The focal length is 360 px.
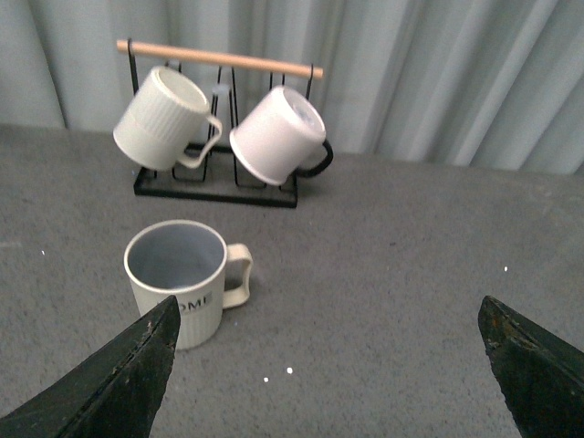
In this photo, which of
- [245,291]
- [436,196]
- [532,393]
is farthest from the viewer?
[436,196]

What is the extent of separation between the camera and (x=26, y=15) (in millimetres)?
480

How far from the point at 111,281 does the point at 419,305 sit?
1.130 feet

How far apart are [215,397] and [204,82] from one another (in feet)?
1.279

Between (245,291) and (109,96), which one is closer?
(245,291)

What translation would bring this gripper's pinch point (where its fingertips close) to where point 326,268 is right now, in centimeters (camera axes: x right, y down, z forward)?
(3.3, 3.3, 34.4)

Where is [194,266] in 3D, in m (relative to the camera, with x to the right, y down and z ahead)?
(-0.099, 0.044, 0.369)

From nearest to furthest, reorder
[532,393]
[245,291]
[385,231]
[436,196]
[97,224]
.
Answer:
[532,393] → [245,291] → [97,224] → [385,231] → [436,196]

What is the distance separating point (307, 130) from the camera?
0.417 meters

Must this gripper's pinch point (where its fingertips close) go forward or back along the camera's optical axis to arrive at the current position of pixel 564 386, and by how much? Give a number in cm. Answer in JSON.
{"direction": "back", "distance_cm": 2.9}

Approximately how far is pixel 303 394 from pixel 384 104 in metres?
0.502

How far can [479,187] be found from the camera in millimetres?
657

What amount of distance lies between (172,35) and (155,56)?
4.94 inches

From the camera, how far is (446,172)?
678 millimetres

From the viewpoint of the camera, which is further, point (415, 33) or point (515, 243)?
point (415, 33)

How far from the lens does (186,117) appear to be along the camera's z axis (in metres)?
0.412

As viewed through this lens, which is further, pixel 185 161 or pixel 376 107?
pixel 376 107

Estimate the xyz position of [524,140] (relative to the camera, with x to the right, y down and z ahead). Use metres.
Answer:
(0.435, -0.156, 0.677)

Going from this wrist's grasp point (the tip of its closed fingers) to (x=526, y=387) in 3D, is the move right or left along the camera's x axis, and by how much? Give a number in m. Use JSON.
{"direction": "right", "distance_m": 0.045}

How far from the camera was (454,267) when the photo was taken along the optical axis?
1.578 ft

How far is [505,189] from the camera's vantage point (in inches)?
26.20

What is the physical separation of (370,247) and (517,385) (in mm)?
405

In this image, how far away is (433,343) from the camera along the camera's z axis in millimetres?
386

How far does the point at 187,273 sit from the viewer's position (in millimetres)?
377

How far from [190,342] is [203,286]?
82mm

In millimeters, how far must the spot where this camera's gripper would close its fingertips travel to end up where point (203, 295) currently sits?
213

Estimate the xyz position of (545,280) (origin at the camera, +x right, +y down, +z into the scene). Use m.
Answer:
(0.343, 0.078, 0.489)
